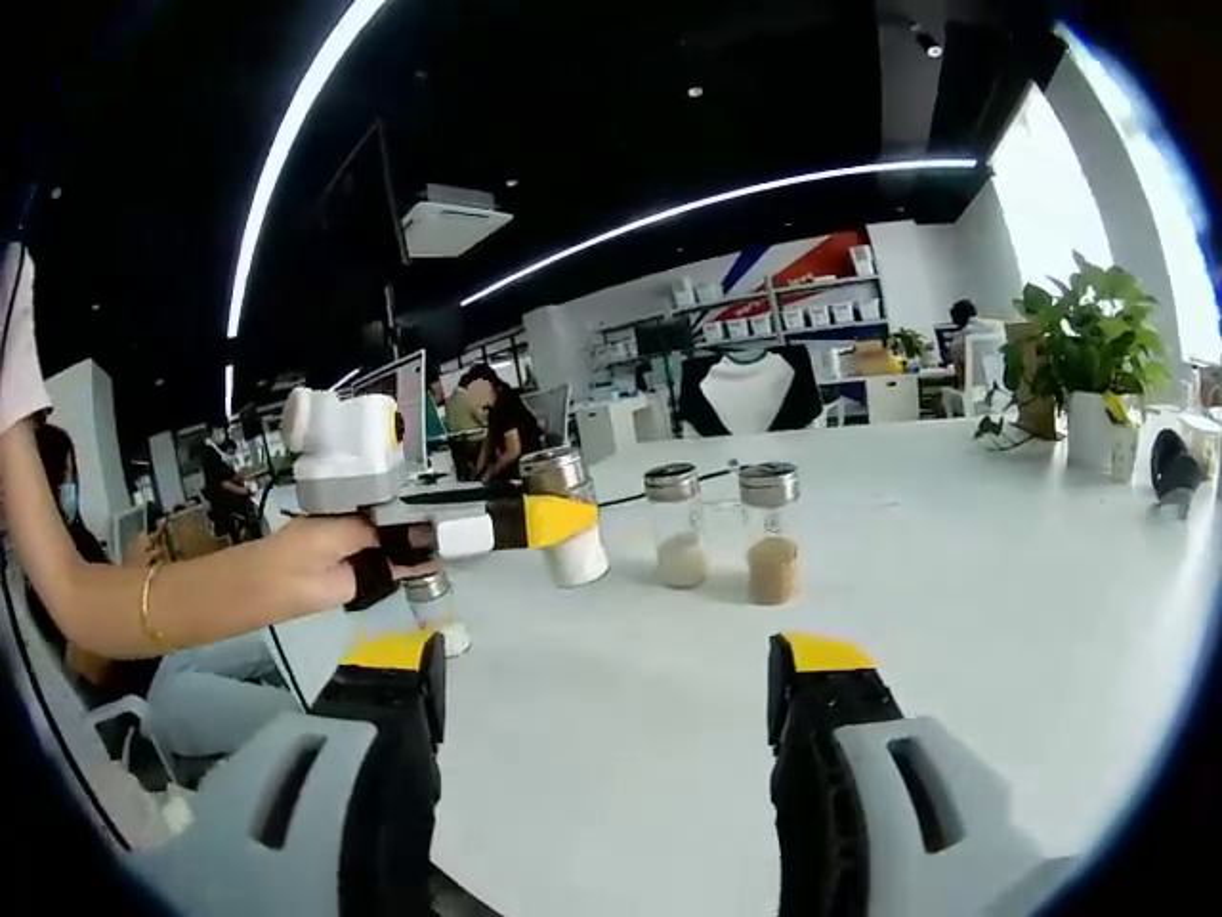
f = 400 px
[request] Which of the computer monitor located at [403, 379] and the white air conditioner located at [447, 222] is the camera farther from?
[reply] the white air conditioner
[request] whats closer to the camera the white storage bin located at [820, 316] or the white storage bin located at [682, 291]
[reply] the white storage bin located at [820, 316]
